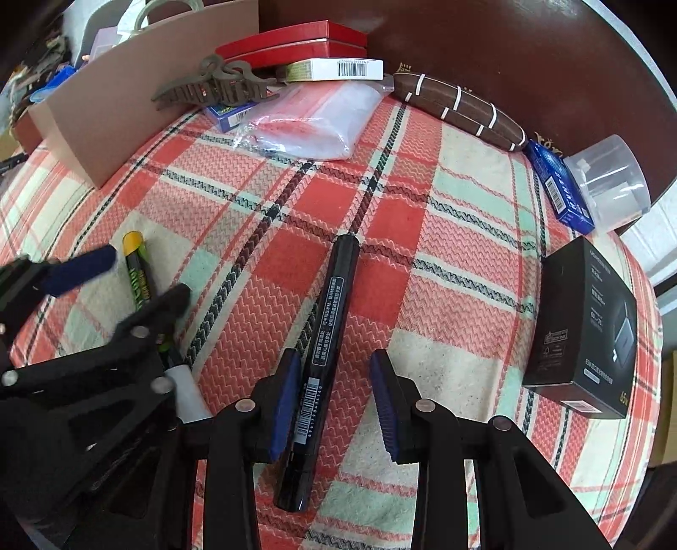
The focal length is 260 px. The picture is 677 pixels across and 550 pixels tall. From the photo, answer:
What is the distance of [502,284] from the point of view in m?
0.13

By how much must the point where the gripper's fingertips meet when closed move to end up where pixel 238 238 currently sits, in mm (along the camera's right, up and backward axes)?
(-54, 64, -3)

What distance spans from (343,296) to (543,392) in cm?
12.7

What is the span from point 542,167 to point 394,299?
0.21 m

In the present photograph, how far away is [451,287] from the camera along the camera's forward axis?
130mm

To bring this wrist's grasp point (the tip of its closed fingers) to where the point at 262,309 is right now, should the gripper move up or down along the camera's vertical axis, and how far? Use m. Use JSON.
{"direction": "up", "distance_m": 0.027}

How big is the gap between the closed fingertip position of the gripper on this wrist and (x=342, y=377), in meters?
0.02

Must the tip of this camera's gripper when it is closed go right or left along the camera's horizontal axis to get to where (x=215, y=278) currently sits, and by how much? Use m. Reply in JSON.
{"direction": "left", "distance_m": 0.063}

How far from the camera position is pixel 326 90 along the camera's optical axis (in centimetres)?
14.9

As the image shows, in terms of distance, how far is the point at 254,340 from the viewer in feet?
0.37

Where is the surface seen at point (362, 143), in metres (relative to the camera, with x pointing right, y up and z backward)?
(0.019, 0.105, -0.166)

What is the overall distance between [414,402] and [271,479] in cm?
7.3

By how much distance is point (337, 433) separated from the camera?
101mm

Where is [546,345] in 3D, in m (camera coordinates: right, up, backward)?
(0.115, -0.031, -0.106)

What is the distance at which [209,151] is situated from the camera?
6.21 inches

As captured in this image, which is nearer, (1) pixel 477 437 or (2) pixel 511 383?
(1) pixel 477 437

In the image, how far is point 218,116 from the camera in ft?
0.52

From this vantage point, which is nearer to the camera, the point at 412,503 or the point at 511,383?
the point at 412,503

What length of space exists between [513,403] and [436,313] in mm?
70

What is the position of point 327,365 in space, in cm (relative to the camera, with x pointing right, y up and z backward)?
(-0.4, -3.2, -10.5)

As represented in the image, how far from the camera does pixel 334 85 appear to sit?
15.1 centimetres

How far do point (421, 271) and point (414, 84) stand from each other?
17.6 centimetres

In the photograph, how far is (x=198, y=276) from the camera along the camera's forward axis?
12.2cm

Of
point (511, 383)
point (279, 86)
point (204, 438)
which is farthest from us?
point (279, 86)

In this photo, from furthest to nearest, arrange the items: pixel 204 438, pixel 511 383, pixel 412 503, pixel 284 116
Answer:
pixel 284 116
pixel 511 383
pixel 412 503
pixel 204 438

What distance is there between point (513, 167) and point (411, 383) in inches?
8.28

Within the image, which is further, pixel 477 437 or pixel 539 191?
pixel 539 191
